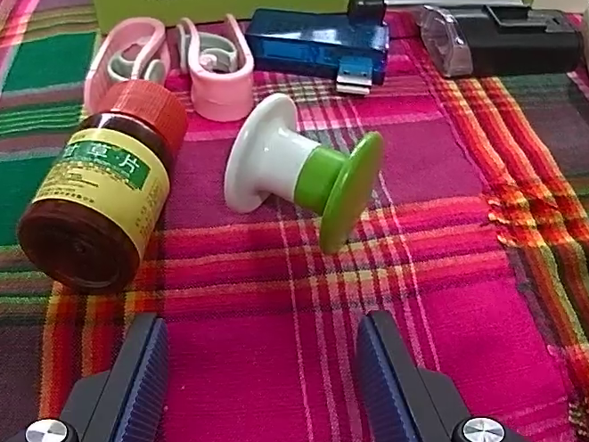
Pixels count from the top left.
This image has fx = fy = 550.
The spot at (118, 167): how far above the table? ~0.029 m
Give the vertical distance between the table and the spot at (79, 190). ~0.031 m
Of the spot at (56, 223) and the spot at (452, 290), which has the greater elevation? The spot at (56, 223)
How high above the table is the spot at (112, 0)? ~0.018 m
